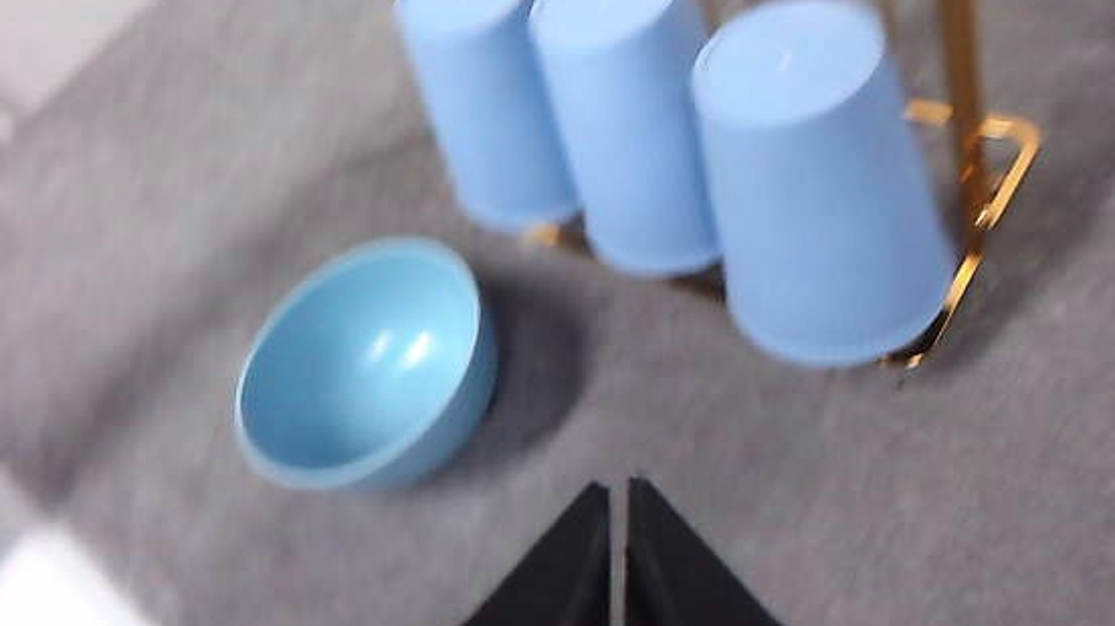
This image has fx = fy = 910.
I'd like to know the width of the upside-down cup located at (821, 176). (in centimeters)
7

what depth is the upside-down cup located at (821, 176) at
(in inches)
10

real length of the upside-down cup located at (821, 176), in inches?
5

